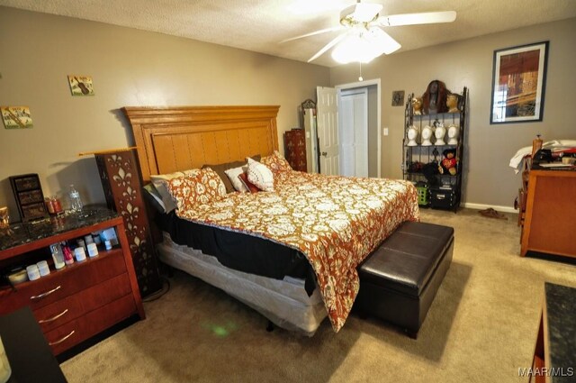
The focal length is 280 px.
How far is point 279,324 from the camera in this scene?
6.17 ft

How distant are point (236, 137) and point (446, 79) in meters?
3.07

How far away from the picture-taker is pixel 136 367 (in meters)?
1.75

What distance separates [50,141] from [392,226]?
2.93 metres

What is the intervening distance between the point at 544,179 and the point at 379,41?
74.8 inches

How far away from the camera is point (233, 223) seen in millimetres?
2068

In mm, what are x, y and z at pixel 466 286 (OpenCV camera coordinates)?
(1466, 775, 2311)

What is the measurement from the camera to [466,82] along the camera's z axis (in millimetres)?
3848

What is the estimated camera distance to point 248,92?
3.70 meters

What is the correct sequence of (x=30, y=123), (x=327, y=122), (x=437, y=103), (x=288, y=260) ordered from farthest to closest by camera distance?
(x=327, y=122)
(x=437, y=103)
(x=30, y=123)
(x=288, y=260)

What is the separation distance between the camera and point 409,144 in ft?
13.9

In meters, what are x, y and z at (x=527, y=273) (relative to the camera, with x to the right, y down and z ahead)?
(2.06, 0.70, 2.42)

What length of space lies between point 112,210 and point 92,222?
41 centimetres

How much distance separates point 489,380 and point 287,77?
157 inches

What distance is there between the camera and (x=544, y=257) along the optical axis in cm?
262

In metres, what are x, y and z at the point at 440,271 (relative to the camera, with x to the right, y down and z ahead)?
(1.16, 0.61, 2.15)

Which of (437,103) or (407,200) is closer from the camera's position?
(407,200)

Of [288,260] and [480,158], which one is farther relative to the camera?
[480,158]

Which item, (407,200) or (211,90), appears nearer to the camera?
(407,200)

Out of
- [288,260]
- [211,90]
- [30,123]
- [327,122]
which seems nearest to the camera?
[288,260]

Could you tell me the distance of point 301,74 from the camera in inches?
174

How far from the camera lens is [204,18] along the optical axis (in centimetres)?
251

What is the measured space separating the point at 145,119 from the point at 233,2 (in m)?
1.32
